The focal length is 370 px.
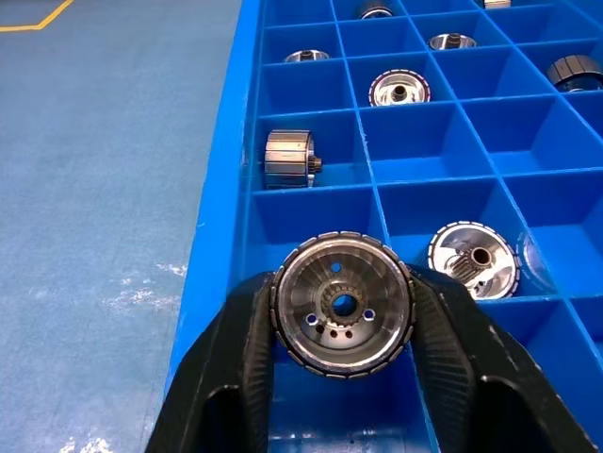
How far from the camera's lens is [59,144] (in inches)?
10.13

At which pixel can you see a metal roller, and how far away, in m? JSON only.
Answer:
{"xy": [344, 304], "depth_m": 0.101}

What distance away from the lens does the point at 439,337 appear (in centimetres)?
7.5

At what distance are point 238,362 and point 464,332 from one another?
0.137 feet

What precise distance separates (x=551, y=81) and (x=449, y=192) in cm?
12.1

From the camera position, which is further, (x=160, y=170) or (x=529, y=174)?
(x=160, y=170)

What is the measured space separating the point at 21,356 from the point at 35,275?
0.045m

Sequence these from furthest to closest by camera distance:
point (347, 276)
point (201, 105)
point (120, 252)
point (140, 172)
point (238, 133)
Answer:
point (201, 105)
point (140, 172)
point (120, 252)
point (238, 133)
point (347, 276)

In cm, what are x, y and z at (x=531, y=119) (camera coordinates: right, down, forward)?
(12.4, -6.0, 19.7)

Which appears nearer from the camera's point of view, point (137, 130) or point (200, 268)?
point (200, 268)

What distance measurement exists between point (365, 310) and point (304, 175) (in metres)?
0.088

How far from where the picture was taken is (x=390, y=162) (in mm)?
211

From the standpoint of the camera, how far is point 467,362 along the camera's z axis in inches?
2.52

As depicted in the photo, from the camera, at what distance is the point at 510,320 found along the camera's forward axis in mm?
127

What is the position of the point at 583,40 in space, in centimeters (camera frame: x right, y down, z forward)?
(16.9, -11.4, 21.8)

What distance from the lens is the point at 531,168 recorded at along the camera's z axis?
20.3 cm

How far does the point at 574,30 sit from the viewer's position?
9.30 inches

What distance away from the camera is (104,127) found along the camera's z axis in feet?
0.883
